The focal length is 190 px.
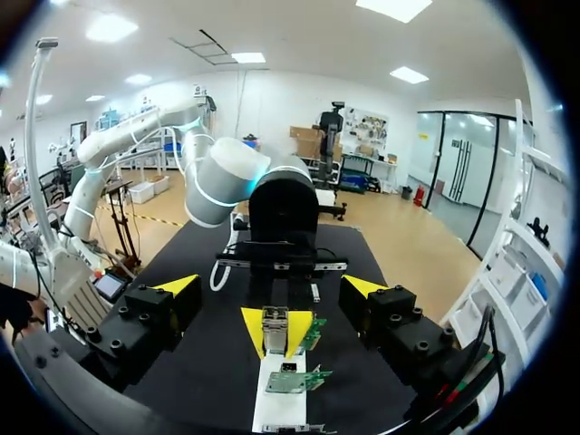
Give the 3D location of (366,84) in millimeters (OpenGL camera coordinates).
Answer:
(2101, 2980, -3435)

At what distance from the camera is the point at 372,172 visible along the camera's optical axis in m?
4.278

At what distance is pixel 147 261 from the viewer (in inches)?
55.22

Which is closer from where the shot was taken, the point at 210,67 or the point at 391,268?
the point at 391,268

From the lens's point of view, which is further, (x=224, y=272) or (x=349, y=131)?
(x=349, y=131)

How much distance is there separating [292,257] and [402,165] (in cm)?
526.5

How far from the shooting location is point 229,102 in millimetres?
3824

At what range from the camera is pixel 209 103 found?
3.590m

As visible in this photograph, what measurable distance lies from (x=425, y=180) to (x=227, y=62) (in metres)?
5.262

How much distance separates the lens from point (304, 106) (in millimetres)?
3798

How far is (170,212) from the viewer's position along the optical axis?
2.289 meters

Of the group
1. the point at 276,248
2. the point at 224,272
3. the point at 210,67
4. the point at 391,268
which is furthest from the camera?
the point at 210,67

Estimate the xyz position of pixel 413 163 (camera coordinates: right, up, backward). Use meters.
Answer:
(3.582, 1.245, -3.998)

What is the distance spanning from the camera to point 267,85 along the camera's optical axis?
3.643 m

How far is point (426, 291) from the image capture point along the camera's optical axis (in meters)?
1.287

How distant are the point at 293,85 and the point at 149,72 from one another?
351.7 centimetres

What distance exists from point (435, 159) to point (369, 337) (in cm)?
482.7

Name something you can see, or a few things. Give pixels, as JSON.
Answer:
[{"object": "optical module", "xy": [274, 319]}, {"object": "rack", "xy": [273, 409]}]
